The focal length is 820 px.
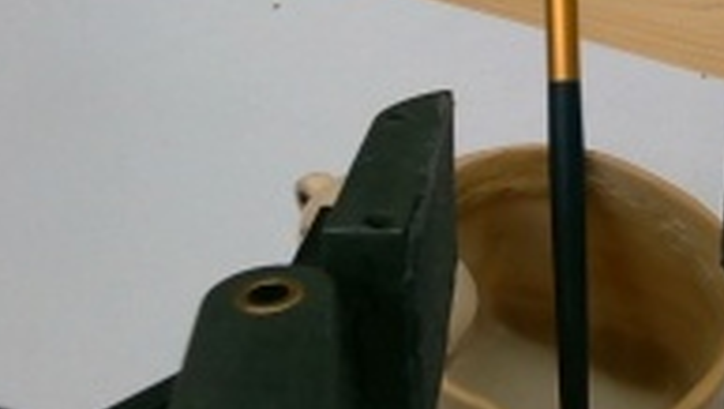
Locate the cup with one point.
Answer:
(669,407)

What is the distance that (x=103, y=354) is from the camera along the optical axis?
0.886ft

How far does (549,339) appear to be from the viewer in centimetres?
22.3

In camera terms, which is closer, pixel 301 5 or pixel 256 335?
pixel 256 335

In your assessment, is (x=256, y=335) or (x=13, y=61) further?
(x=13, y=61)

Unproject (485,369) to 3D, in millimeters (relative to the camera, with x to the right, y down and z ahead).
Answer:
(34, 45, 224)

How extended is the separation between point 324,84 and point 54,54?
5.37 inches

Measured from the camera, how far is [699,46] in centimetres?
34.3

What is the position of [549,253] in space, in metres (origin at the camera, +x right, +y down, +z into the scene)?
(0.047, 0.012, 0.201)

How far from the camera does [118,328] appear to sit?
0.28 meters

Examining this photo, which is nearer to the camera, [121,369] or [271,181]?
[121,369]

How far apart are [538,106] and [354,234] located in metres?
0.24

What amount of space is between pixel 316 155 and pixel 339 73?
0.165 feet

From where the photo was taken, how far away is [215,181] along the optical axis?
31.5 cm

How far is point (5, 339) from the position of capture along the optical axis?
283 mm

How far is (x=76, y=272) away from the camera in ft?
0.97

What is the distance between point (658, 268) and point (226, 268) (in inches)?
5.92

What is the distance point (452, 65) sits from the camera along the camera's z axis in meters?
0.33
